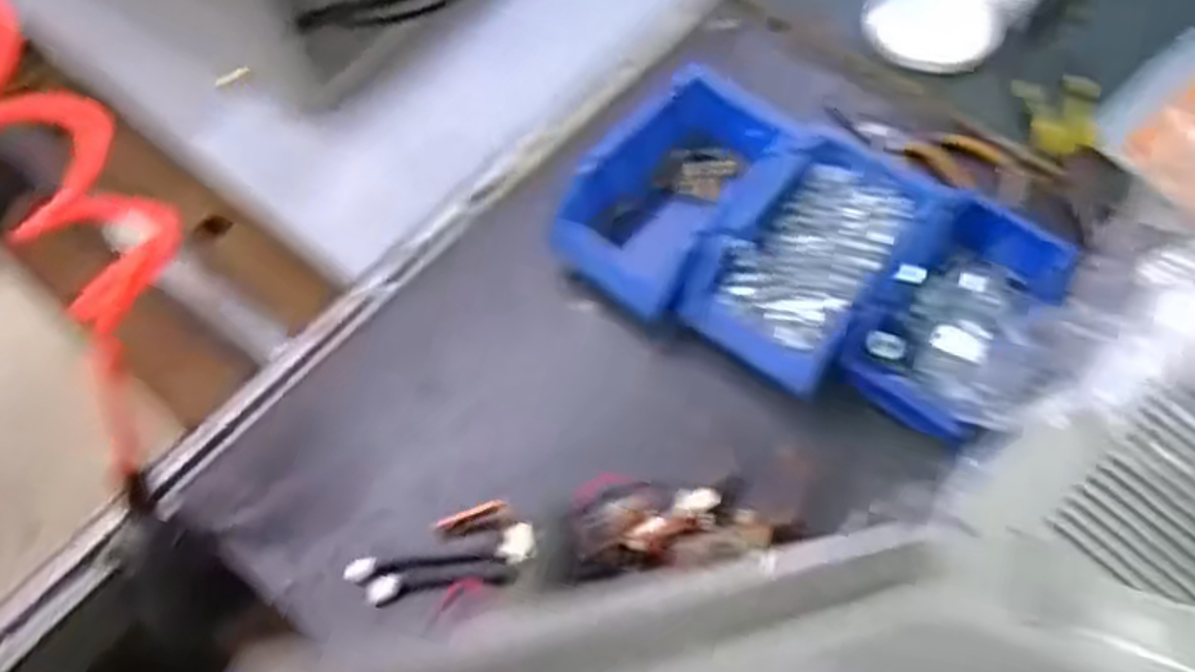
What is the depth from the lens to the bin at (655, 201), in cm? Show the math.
Opposite edges: (735, 84), (591, 286)
Actual size parallel to the image plane ≈ 18.8 cm
Size in pixels = √((735 − 591)² + (286 − 84)²) = 248 px
Focal length ≈ 1110 px
Distance = focal length × actual size / size in pixels = 1110 × 18.8 / 248 = 84.1 cm
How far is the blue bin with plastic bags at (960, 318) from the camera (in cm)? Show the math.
Opposite edges: (1020, 215), (890, 416)
Actual size parallel to the image plane ≈ 17.2 cm
Size in pixels = √((1020 − 890)² + (416 − 215)²) = 239 px
Distance = focal length × actual size / size in pixels = 1110 × 17.2 / 239 = 79.9 cm
